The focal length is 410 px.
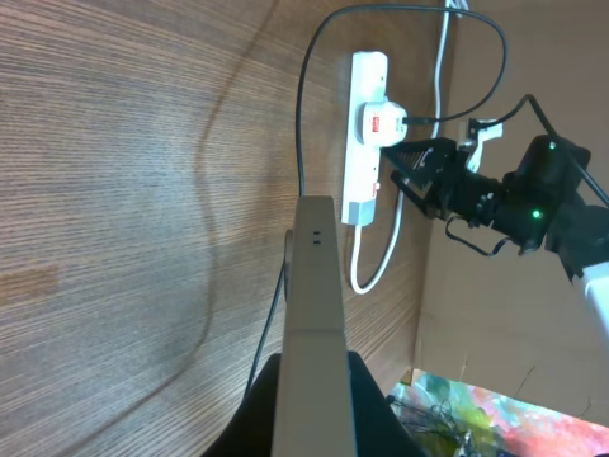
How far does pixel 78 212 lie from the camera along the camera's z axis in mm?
236

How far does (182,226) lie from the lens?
30.1cm

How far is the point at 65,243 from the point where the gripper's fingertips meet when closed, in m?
0.195

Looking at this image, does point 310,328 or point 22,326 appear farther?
point 22,326

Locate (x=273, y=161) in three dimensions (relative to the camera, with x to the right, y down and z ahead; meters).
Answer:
(-0.028, -0.061, 0.379)

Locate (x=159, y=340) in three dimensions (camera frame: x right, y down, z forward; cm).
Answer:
(-10.5, 8.1, 30.0)

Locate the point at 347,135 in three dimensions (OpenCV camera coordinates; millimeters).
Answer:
(51, -111, 487)

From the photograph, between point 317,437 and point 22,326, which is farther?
point 22,326

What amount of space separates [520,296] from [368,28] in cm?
59.1

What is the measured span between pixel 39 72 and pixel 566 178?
1.617 feet

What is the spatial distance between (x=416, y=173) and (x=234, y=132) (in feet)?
0.831

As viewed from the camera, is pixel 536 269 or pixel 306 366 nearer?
pixel 306 366

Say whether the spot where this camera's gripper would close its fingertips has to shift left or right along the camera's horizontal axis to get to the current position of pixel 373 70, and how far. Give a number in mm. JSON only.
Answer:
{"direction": "right", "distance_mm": 79}

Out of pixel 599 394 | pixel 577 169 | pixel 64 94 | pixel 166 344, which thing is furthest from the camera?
pixel 599 394

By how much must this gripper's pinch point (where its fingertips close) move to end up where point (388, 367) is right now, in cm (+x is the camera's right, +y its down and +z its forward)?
(16.2, 23.4, 69.2)

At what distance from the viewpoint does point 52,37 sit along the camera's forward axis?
0.210 meters

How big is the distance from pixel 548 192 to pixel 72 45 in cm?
46.7

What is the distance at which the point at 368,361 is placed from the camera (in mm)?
684

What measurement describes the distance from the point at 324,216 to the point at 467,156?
416 millimetres

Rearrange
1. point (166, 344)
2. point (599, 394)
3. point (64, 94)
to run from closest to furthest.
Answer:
point (64, 94), point (166, 344), point (599, 394)

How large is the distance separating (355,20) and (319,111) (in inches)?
4.88

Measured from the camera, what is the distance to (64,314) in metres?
0.239

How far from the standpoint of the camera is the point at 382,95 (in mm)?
488

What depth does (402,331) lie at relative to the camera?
830 millimetres

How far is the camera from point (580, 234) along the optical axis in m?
0.420

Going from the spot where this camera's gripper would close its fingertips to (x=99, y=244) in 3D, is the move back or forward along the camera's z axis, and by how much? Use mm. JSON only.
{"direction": "forward", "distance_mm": 154}

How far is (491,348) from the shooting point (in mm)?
834
